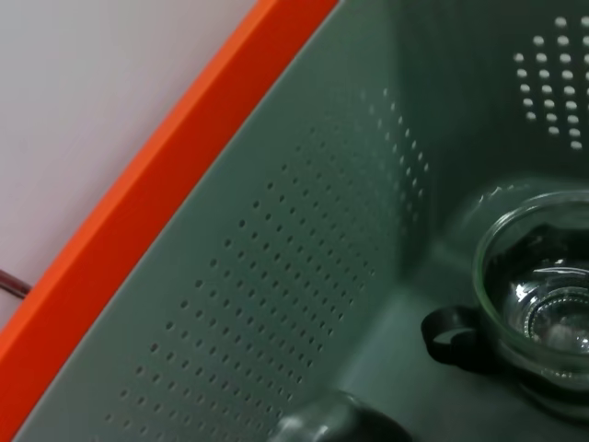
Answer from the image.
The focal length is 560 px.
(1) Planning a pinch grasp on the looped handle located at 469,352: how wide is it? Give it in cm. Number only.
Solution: 2.5
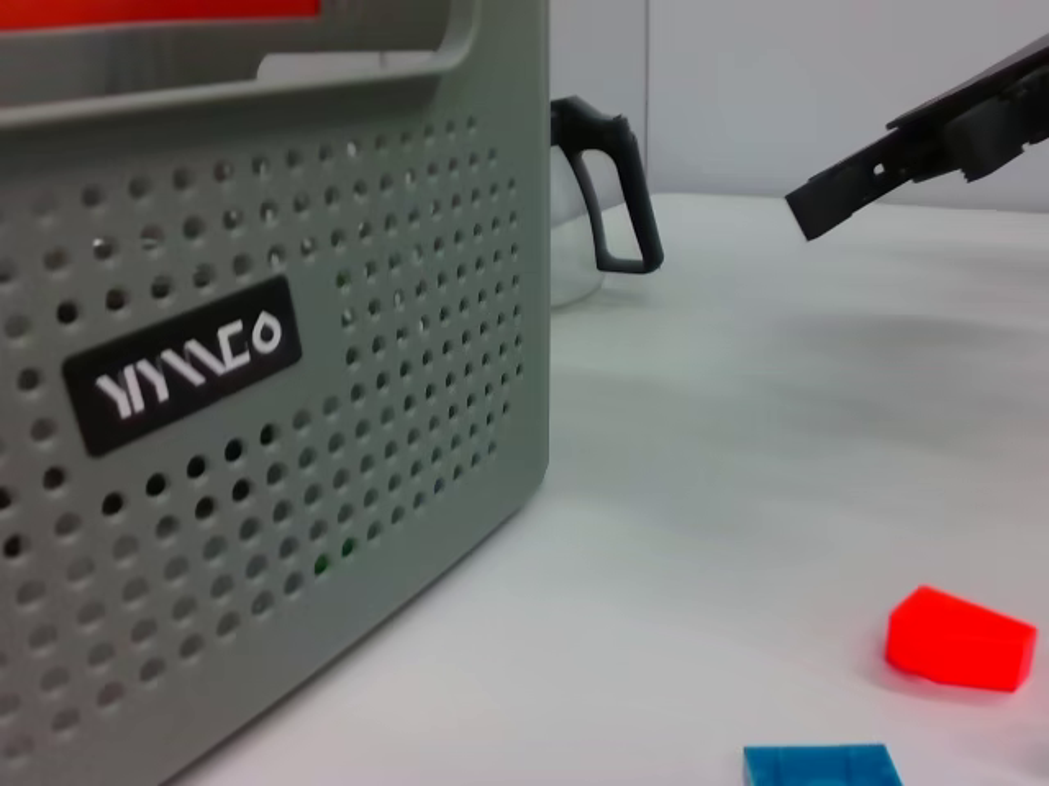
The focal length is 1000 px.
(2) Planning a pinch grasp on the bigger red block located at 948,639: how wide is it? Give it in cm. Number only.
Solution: 2.3
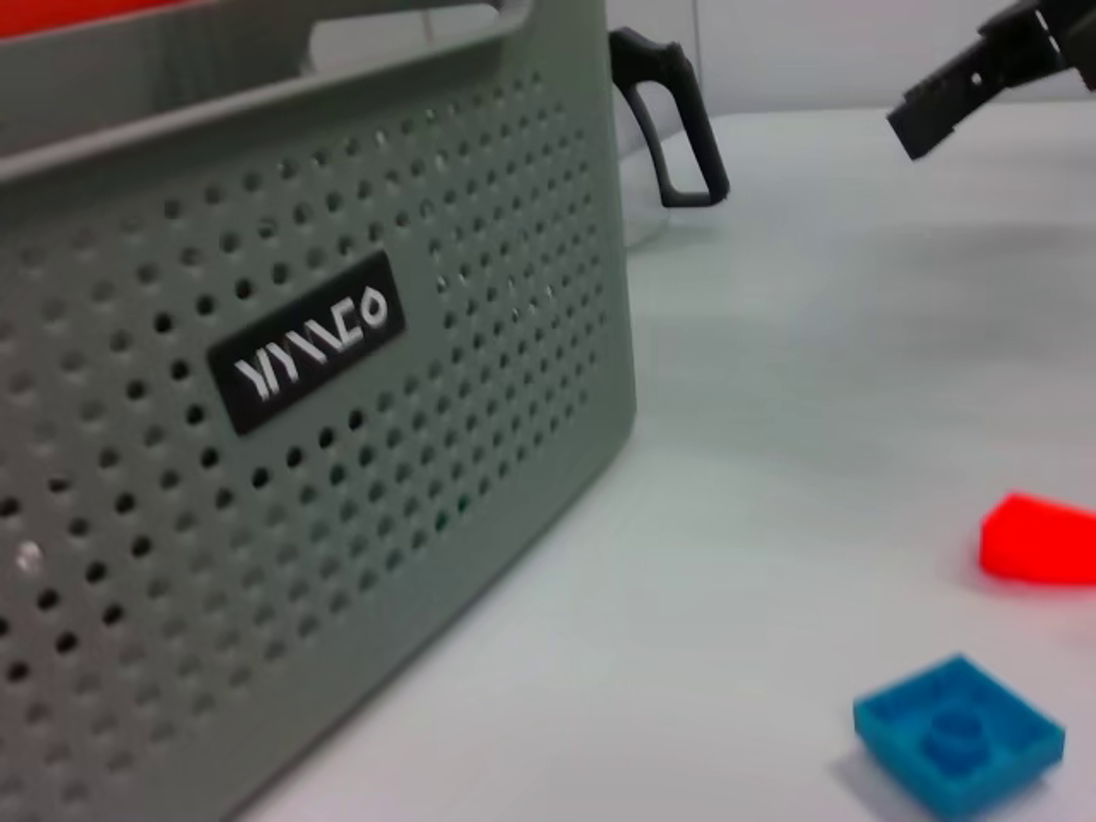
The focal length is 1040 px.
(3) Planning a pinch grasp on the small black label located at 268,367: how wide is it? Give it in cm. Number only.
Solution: 2.1
